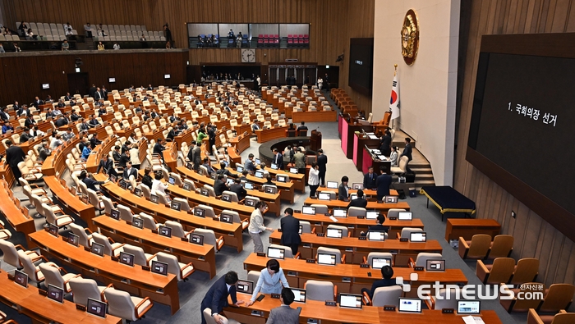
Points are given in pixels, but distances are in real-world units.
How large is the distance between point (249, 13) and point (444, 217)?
87.4 feet

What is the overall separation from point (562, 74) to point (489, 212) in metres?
4.16

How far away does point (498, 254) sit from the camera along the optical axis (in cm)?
880

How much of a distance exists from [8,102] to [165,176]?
13691 mm

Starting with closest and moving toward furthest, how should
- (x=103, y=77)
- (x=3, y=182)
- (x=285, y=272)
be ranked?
1. (x=285, y=272)
2. (x=3, y=182)
3. (x=103, y=77)

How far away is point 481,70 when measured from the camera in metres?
9.91

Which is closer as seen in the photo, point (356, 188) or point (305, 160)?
point (356, 188)

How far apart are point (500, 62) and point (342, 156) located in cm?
865

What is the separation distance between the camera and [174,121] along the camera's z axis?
1916cm

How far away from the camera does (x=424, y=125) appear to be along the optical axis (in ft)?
46.1

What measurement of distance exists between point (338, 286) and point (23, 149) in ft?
40.6

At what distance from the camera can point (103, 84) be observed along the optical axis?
27.7 meters

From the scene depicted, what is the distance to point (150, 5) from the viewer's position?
3228 cm

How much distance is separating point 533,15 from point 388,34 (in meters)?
11.2

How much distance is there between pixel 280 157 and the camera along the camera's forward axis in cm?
1392

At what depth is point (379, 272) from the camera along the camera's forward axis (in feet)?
22.8

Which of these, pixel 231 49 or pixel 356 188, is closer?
pixel 356 188

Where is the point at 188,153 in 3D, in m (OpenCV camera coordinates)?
(-3.64, -0.30, 15.09)

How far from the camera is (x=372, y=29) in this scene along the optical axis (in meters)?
23.0

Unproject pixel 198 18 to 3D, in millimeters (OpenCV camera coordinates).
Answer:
(-7124, -11491, 32750)

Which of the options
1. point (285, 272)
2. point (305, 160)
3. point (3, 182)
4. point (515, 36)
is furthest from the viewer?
point (305, 160)

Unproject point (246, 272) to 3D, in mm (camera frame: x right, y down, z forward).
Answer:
(-831, 2222, 8211)

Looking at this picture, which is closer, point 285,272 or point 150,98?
point 285,272
